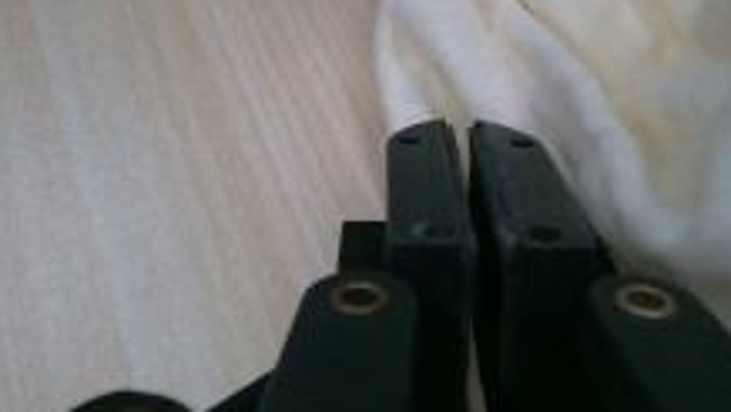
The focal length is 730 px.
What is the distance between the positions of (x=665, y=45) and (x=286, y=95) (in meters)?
0.065

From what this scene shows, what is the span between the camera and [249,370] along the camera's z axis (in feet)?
0.377

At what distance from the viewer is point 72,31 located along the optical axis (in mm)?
142

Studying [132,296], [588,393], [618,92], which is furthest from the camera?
[132,296]

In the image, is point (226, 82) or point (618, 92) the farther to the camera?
point (226, 82)

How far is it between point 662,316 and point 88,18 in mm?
121

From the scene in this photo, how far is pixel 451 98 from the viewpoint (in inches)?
4.21

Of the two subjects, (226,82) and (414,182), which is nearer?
(414,182)

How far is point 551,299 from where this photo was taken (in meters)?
0.073

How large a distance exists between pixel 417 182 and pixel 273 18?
0.219ft

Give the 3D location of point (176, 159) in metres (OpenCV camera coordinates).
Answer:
(-0.033, -0.009, 0.129)

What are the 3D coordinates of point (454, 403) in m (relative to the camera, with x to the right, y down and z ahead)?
(0.009, 0.020, 0.077)

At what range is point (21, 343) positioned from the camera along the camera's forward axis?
12.0 cm

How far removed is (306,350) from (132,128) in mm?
82

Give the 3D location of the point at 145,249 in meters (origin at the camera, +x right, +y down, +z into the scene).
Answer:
(-0.036, 0.007, 0.124)

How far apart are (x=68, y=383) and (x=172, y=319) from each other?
0.018 metres

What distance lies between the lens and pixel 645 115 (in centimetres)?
9.7

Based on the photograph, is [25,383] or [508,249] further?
[25,383]

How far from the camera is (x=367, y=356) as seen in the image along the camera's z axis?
63mm

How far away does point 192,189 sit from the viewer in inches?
5.00

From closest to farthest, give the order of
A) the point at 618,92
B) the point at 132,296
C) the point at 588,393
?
the point at 588,393, the point at 618,92, the point at 132,296

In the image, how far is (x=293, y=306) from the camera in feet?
0.387

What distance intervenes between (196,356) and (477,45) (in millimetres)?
65
